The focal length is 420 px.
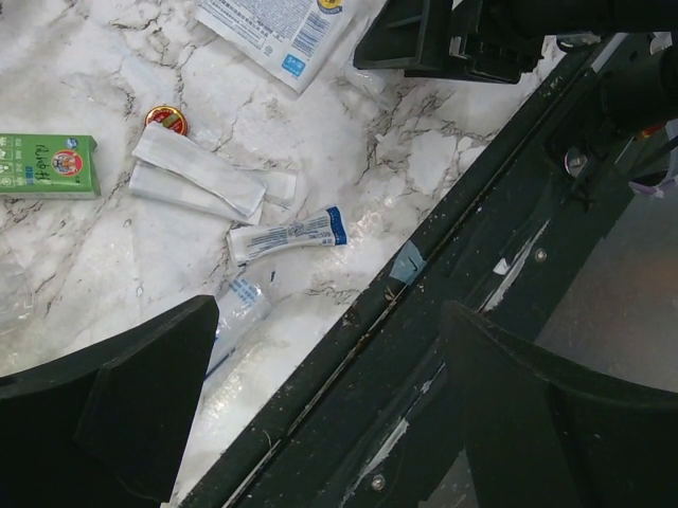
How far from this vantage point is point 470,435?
0.113 m

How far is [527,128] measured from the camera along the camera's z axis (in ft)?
1.262

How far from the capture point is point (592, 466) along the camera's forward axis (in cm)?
6.1

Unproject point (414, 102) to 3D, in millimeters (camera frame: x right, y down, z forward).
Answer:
(60, -129, 341)

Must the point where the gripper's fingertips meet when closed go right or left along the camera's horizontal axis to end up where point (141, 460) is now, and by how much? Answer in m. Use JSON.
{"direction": "left", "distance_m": 0.040}

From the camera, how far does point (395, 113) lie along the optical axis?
334mm

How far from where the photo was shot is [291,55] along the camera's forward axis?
29.3 centimetres

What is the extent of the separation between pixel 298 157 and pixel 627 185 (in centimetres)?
34.6

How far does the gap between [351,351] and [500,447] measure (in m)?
0.229

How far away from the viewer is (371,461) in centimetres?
31.3

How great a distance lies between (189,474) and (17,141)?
8.91 inches

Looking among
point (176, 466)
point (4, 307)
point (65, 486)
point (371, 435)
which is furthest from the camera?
point (371, 435)

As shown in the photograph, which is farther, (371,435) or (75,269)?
(371,435)

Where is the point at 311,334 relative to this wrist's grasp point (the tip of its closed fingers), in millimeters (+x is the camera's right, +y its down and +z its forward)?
(-15, 37, 154)

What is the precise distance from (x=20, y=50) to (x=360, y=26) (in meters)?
0.229

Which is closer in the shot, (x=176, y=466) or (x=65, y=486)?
(x=65, y=486)

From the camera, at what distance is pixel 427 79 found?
0.345 meters

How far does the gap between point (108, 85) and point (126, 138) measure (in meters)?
0.035

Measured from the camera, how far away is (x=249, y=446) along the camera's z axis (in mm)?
288

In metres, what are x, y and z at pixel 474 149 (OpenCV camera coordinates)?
(0.115, -0.095, 0.360)

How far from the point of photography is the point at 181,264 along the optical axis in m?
0.274

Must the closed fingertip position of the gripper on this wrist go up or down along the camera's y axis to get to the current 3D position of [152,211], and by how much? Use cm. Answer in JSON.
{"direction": "up", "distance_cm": 5.0}

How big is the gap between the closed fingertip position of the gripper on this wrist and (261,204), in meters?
0.156

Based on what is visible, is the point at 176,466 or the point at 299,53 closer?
the point at 176,466

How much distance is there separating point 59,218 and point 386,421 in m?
0.265

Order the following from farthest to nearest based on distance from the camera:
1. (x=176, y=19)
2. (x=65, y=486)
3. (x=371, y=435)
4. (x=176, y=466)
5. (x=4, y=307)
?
(x=371, y=435)
(x=176, y=19)
(x=4, y=307)
(x=176, y=466)
(x=65, y=486)

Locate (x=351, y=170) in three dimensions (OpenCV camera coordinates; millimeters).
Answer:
(7, -68, 319)
